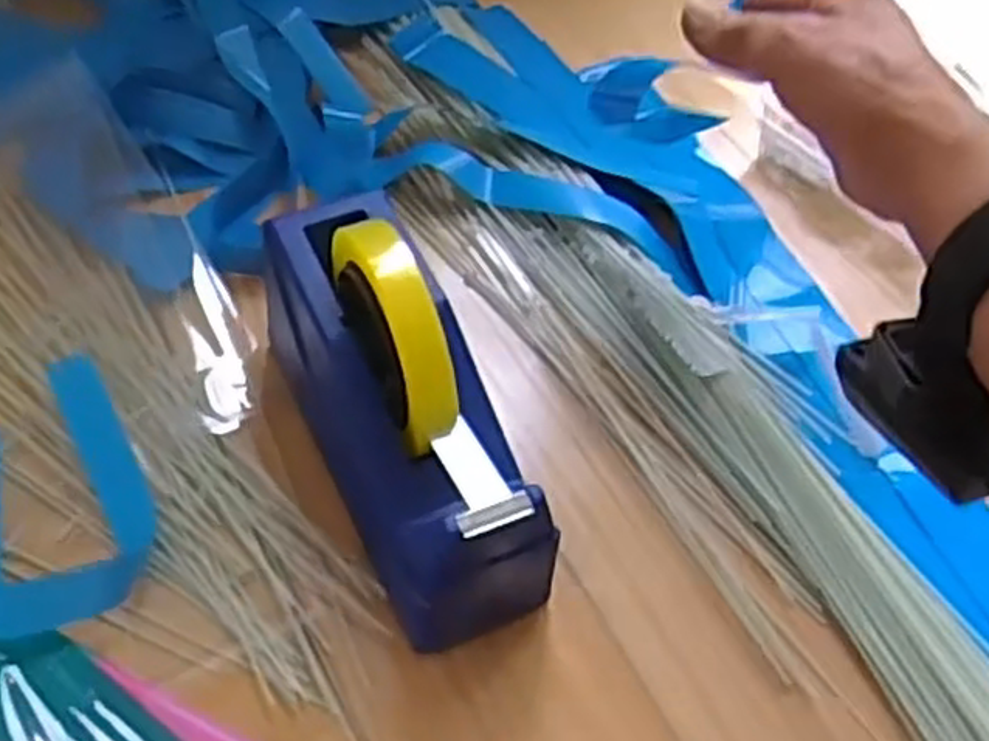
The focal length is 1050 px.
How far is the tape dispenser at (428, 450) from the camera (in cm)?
48.9
